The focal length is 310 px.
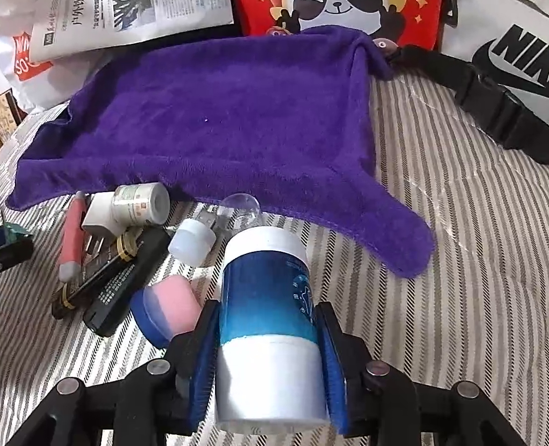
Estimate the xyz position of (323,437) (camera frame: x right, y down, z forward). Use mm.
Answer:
(24, 100, 117)

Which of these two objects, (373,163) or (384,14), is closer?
(373,163)

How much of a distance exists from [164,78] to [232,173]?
24.3 centimetres

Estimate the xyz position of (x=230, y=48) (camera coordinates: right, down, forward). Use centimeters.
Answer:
(-4.9, -19.9, 30.6)

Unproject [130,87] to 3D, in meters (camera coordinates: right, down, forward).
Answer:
(-0.185, -0.176, 0.337)

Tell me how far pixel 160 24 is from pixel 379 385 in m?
0.395

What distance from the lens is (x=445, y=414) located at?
0.060 meters

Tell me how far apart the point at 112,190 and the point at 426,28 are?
348 millimetres

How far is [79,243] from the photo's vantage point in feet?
0.654

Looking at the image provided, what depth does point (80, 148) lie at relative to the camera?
28.1cm

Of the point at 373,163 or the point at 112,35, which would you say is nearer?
the point at 373,163

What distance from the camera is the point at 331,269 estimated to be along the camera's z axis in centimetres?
16.8

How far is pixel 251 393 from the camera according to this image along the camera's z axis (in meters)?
0.077

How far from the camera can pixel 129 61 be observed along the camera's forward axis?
33.7 cm

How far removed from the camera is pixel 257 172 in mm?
170

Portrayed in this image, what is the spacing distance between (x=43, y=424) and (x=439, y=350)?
0.165 m

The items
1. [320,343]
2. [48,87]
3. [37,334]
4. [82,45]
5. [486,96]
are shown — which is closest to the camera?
[320,343]

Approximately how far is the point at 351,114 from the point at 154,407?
0.202 metres

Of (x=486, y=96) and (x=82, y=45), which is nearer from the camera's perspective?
(x=486, y=96)

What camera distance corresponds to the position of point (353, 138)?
178 millimetres

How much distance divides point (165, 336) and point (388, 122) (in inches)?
9.06

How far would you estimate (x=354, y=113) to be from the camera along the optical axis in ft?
0.648

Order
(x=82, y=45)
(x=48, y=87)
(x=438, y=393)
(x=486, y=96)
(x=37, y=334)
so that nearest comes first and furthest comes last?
(x=438, y=393) < (x=37, y=334) < (x=486, y=96) < (x=82, y=45) < (x=48, y=87)
